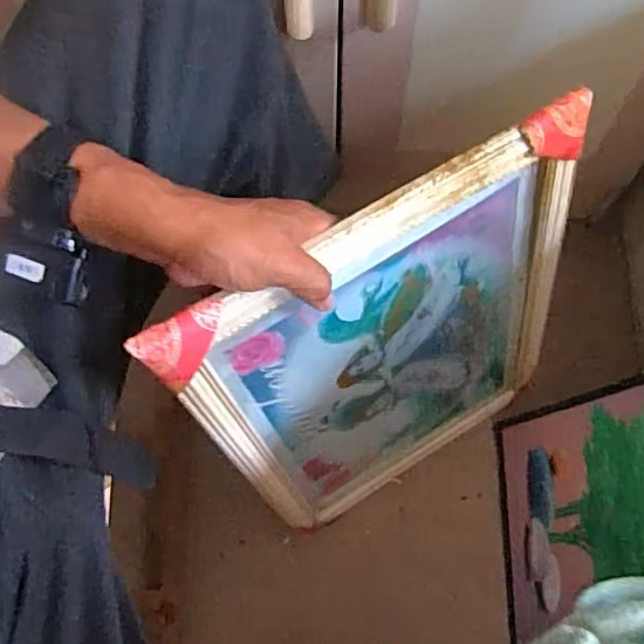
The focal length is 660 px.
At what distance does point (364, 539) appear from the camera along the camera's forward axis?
86.0cm

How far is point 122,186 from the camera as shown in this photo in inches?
15.13

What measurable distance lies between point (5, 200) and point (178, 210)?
10.8cm

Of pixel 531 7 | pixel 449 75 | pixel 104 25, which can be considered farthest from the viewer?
pixel 449 75

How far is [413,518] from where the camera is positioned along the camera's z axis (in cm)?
86.9

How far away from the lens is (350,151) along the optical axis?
766 millimetres

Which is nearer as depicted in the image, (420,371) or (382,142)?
(420,371)

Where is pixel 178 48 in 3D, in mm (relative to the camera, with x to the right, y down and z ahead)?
(-101, -193, 464)

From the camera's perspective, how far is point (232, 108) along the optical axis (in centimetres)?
51.1

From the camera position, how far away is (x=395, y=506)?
34.61 inches

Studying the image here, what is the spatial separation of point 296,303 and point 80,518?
19.8cm

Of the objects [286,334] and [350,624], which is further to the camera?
[350,624]

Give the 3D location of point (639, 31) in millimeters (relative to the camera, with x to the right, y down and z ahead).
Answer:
(301, -276, 624)

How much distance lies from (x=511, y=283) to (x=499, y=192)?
0.143 metres

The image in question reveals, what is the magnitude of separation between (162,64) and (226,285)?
7.01 inches

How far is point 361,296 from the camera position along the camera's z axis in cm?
50.7

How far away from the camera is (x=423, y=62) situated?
67.5cm

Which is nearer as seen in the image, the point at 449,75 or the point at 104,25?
the point at 104,25

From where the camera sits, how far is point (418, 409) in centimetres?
72.2

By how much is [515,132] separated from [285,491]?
15.78 inches

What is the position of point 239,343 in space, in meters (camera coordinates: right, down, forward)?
(-0.059, 0.015, 0.467)

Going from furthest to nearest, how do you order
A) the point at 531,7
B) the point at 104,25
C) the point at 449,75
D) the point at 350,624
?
1. the point at 350,624
2. the point at 449,75
3. the point at 531,7
4. the point at 104,25

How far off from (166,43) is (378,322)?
10.38 inches
